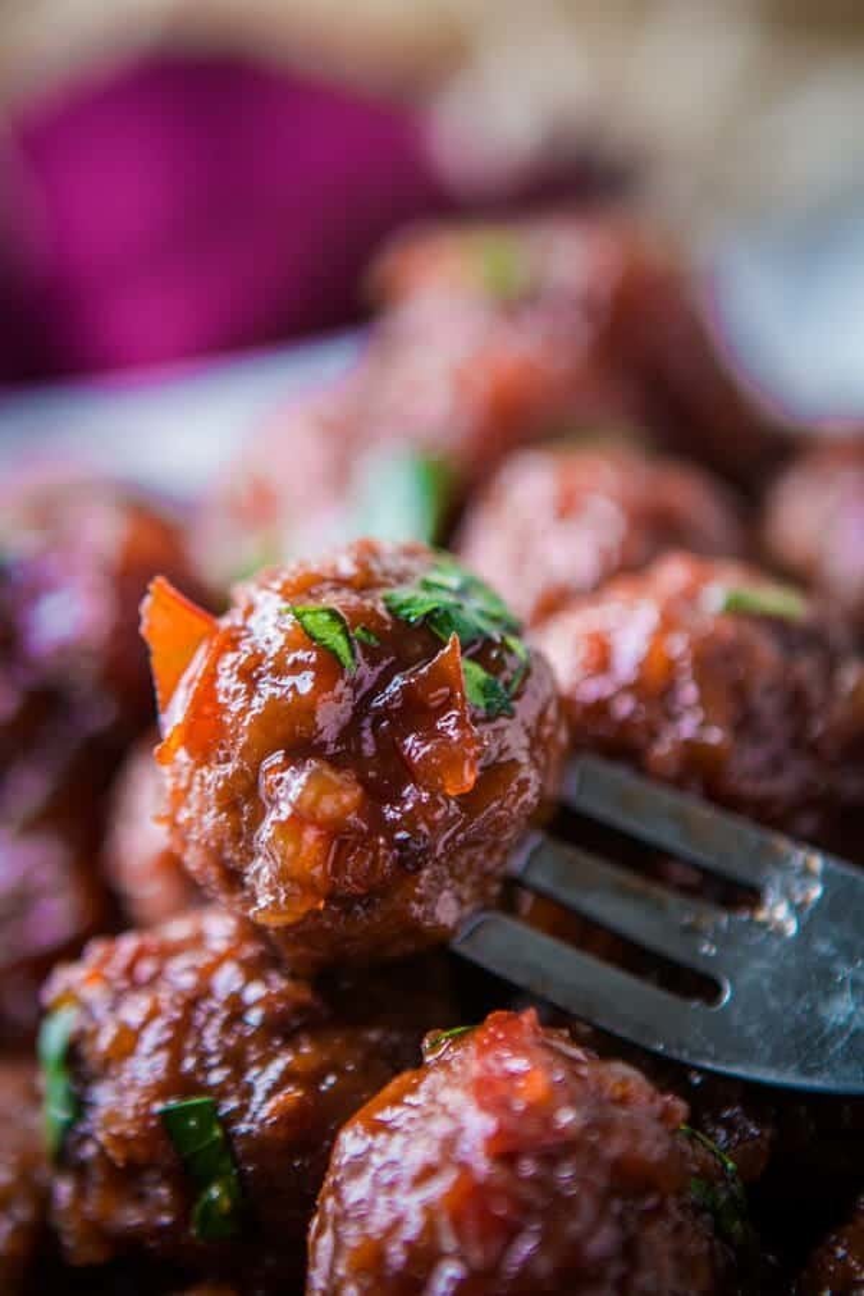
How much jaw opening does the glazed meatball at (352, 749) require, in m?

0.029 metres

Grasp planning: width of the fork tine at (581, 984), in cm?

0.4 centimetres

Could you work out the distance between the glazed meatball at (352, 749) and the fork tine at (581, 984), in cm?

2.6 centimetres

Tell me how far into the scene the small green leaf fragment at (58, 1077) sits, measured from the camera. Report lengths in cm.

15.8 centimetres

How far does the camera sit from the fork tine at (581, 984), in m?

0.153 metres

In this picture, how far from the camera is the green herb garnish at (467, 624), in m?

0.149 metres

